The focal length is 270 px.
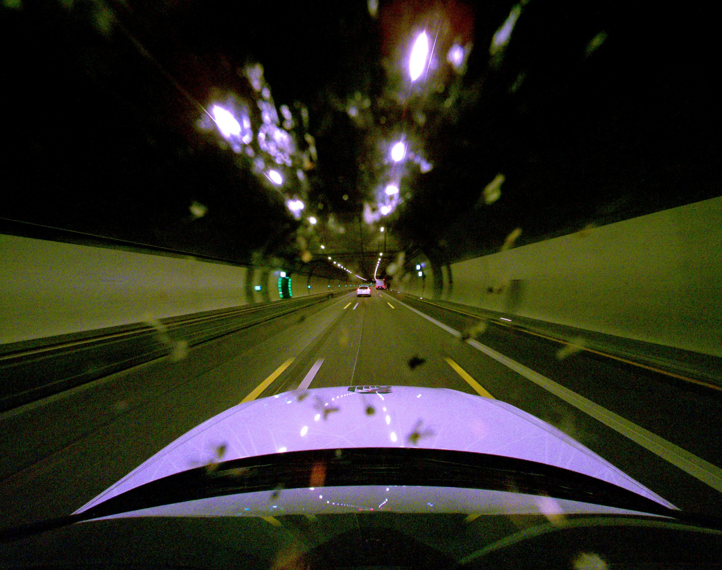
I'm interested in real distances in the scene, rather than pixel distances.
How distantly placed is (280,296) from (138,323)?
673 inches

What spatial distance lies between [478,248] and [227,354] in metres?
14.1

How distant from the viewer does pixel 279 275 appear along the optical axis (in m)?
28.6

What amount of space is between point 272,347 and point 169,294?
10.4m

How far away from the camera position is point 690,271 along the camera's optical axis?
5676mm

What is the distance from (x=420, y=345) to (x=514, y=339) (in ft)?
8.78

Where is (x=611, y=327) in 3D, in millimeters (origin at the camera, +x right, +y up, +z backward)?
(6591, -1162, -7255)

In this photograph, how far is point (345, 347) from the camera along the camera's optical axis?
264 inches

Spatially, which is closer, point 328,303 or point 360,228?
point 328,303

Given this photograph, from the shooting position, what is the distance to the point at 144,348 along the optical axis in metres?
5.52

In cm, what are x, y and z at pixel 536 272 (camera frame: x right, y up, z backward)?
(684, 45, -1082)

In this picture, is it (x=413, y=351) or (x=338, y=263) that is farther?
(x=338, y=263)

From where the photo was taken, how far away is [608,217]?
732 cm

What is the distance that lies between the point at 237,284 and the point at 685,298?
22.3m

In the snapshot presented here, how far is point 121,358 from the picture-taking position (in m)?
5.03

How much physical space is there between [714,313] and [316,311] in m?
14.7

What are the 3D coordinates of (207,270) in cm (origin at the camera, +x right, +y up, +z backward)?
(-982, 79, -1672)

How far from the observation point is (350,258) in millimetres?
37926

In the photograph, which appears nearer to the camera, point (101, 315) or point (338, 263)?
point (101, 315)

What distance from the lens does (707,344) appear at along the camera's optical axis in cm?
520

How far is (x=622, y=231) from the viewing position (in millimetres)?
7031

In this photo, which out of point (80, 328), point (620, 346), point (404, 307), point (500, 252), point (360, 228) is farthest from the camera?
point (360, 228)

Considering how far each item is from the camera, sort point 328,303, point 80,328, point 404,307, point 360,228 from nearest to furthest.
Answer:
point 80,328 → point 404,307 → point 328,303 → point 360,228
